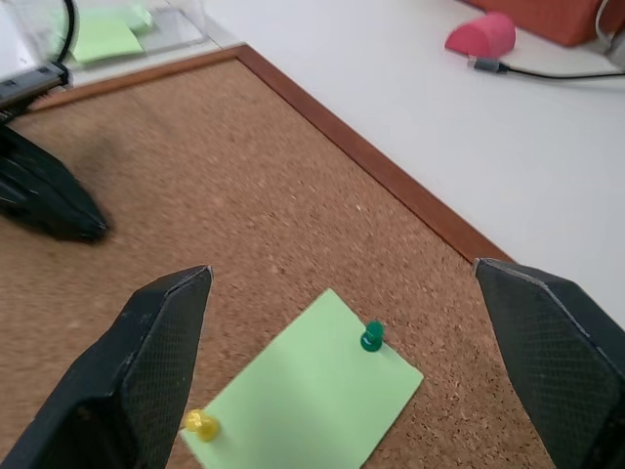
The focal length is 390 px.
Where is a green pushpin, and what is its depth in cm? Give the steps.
Pixel: (372, 338)
Edges: (366, 351), (380, 323)
Span in the image = √((380 − 366)² + (351 − 323)²) = 31 px
True span ≈ 1.2 cm
Depth = focal length × true span ÷ span in the image = 390 × 1.2 ÷ 31 = 15.1 cm
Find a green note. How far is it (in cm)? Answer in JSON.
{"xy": [308, 376], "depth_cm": 14.3}
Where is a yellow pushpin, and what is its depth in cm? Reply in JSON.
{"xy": [200, 424], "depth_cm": 12.2}
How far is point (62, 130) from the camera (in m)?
0.24
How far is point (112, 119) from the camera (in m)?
0.25
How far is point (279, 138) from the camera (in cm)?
23.7
